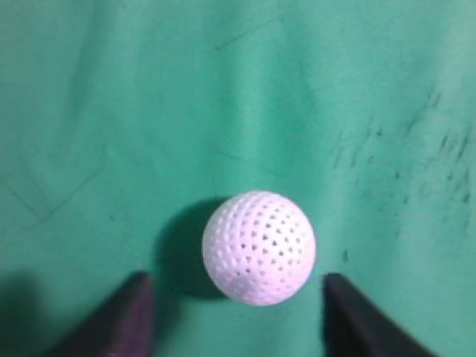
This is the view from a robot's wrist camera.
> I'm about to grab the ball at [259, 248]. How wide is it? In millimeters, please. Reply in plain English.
Side to side, the width of the ball at [259, 248] is about 40 millimeters.
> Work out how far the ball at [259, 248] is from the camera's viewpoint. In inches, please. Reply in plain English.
The depth of the ball at [259, 248] is 6.1 inches.
